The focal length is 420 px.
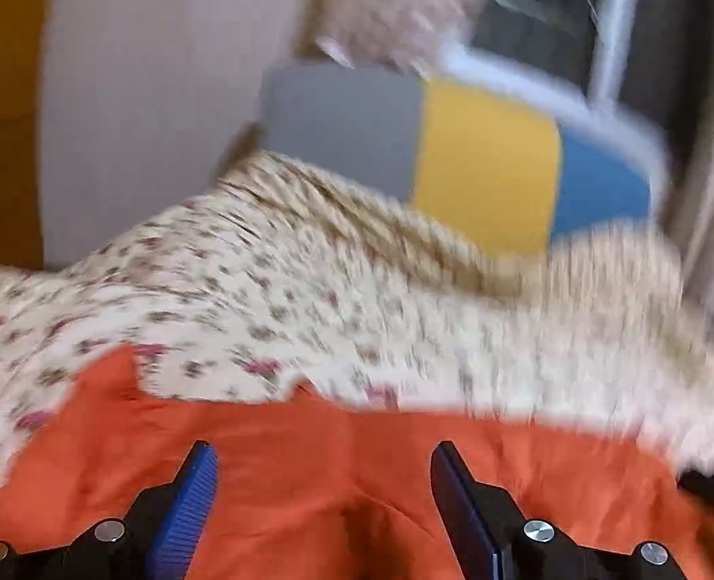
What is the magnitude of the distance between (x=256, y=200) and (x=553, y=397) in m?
0.763

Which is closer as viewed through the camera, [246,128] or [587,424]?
[587,424]

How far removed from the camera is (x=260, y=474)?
0.631 ft

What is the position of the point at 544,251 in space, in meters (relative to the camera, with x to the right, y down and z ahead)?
(0.495, -0.114, 1.038)

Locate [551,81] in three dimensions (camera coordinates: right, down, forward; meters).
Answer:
(0.737, -0.805, 1.333)

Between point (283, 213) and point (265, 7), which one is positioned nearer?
point (283, 213)

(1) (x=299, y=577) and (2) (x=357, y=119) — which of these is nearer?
(1) (x=299, y=577)

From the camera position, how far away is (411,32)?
101.2 cm

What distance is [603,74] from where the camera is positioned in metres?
1.206

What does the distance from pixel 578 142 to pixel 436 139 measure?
461mm

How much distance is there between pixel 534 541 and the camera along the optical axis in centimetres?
6.8

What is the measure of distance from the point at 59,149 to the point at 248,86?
802 millimetres

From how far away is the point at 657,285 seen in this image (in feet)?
3.278

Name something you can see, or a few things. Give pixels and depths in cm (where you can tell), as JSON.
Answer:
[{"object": "curtained window", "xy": [564, 13]}, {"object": "floral bedspread", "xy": [258, 313]}, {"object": "orange padded garment", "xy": [326, 489], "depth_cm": 19.1}]

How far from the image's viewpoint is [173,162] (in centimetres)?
131.3

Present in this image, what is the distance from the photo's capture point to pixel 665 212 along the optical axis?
51.99 inches

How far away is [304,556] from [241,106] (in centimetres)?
133.8

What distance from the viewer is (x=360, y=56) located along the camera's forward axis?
106.6 cm
